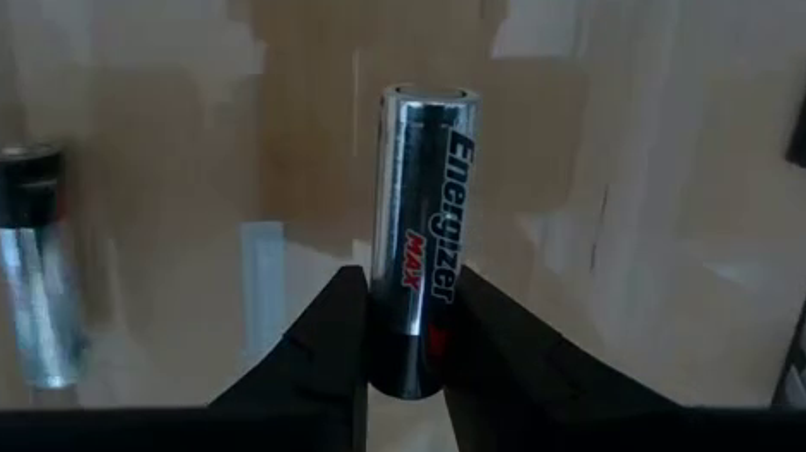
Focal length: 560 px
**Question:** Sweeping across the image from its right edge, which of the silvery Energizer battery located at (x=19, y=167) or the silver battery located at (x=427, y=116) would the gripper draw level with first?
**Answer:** the silver battery

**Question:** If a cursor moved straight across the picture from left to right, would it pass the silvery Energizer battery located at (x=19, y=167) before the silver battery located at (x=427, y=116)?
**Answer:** yes

